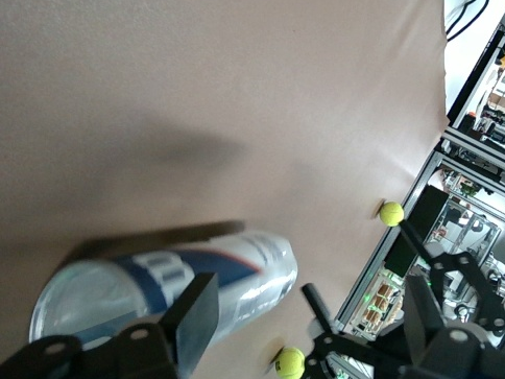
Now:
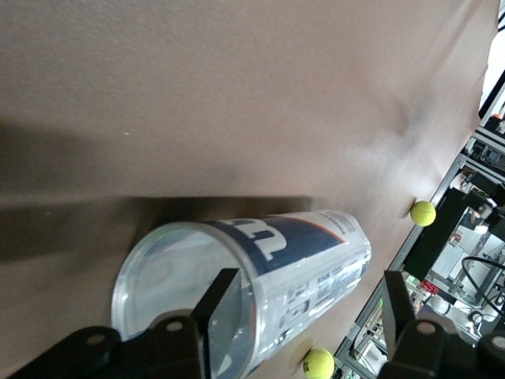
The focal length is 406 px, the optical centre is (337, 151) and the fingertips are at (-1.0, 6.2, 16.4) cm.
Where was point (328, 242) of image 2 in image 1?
[241, 273]
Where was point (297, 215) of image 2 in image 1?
[220, 243]
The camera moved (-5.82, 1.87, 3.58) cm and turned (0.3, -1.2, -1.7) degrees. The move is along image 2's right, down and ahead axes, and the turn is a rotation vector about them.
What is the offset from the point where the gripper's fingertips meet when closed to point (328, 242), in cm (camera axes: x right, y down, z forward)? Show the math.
In image 1: (241, 273)
Lens distortion: small
Corrected for the turn = (241, 273) rotated by (-0.3, 1.2, 1.7) degrees = (246, 272)
Parallax in x = 246 - 328 = -82 px
Pixels from centre = 246 - 337 = -91 px
Depth = (focal length · move right - pixels from centre · move ahead) / parallax = (406 · (-5.82) - (-91) · 3.58) / (-82) = (-2362.92 - (-325.78)) / (-82) = -2037.14 / (-82) = 24.8 cm
Right of the camera = (x - centre x) · depth / focal length = (328 - 337) · 24.8 / 406 = -0.5 cm
Down from the camera = (y - centre y) · depth / focal length = (242 - 151) · 24.8 / 406 = 5.6 cm
Offset = (right, down, depth) - fingertips = (-0.5, 5.6, 24.8) - (-1.0, 6.2, 16.4) = (0.5, -0.6, 8.4) cm
Between the fingers? no
